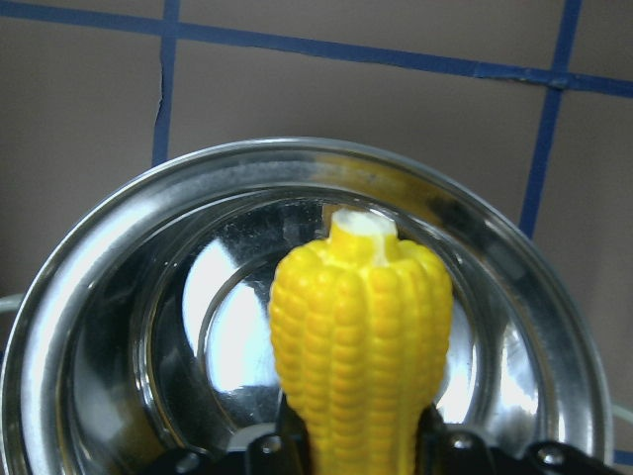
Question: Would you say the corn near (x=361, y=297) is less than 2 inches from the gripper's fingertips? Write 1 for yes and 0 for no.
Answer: 0

